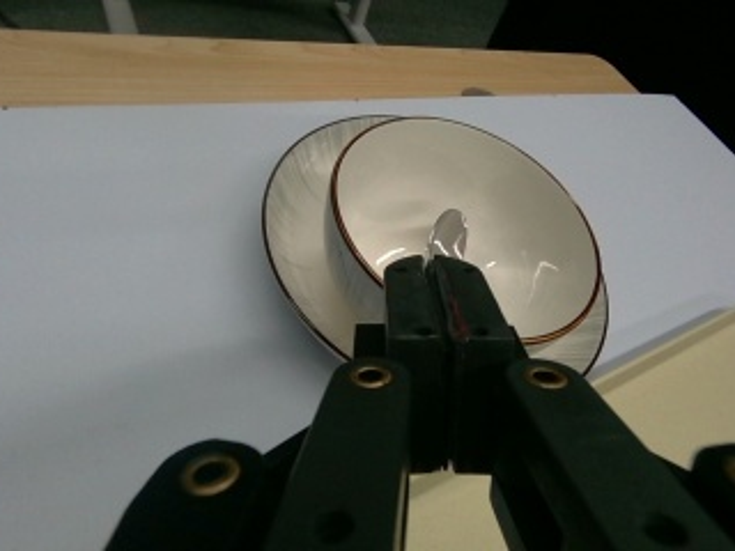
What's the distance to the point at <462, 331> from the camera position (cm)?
The distance from the camera to the point at <462, 331> is 8.1 centimetres.

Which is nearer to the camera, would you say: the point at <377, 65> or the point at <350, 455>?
Looking at the point at <377, 65> and the point at <350, 455>, what sits nearer the lens is the point at <350, 455>.

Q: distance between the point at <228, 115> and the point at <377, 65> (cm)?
The Euclidean distance from the point at <228, 115> to the point at <377, 65> measures 17.6 centimetres.

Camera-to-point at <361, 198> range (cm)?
The distance between the camera and the point at <361, 198> comes out to 21.7 centimetres.

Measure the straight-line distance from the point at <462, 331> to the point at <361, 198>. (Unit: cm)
The distance from the point at <462, 331> to the point at <361, 198> is 14.4 centimetres.

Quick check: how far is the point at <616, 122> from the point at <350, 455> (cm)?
distance from the point at <616, 122> to the point at <350, 455> is roughly 47.5 centimetres

